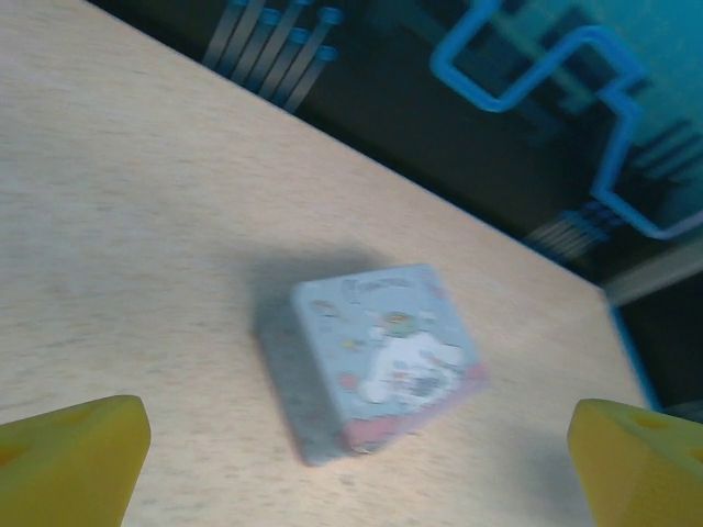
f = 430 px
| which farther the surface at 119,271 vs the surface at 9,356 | the surface at 119,271 |
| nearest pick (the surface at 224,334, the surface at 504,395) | the surface at 224,334 |
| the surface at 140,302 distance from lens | 31.8 centimeters |
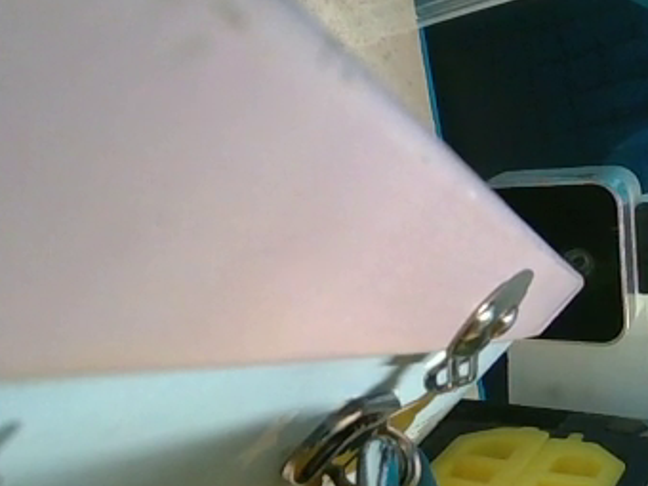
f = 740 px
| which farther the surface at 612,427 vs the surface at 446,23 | the surface at 446,23 |
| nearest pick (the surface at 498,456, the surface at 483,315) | the surface at 483,315 |
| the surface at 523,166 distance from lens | 73.6 centimeters |
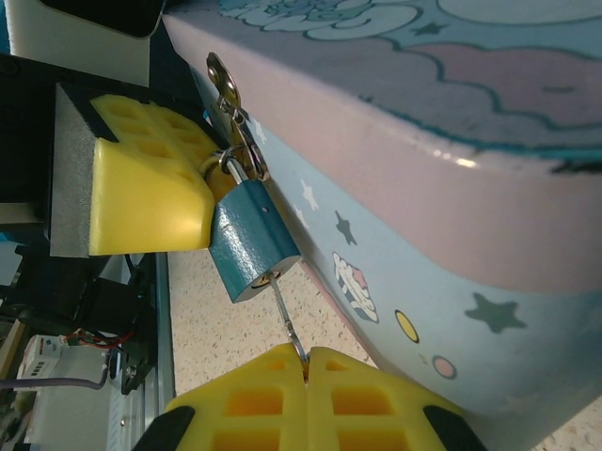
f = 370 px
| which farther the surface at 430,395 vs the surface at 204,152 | the surface at 204,152 |
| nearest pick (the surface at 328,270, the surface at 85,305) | the surface at 328,270 |
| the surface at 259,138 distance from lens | 9.4 centimeters |
